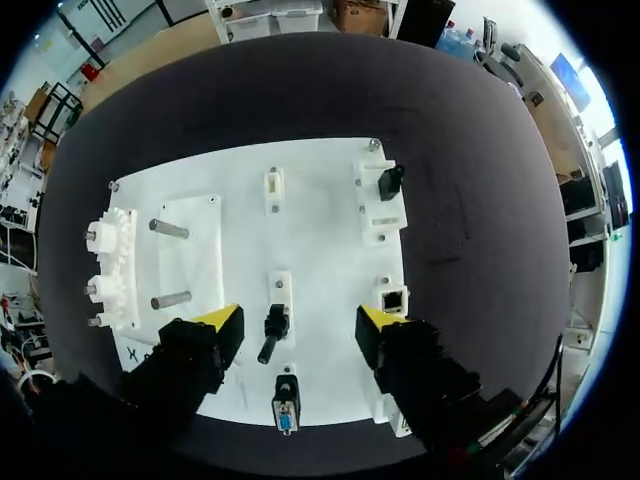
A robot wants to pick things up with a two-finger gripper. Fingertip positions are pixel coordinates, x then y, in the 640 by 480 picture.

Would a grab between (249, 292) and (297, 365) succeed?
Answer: Yes

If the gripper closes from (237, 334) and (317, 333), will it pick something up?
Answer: Yes

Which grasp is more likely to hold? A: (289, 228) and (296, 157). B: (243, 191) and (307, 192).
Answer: B

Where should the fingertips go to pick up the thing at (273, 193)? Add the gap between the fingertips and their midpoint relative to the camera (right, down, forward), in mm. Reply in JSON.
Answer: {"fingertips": [[253, 191], [297, 190]], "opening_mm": 34, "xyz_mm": [-25, -33, 157]}

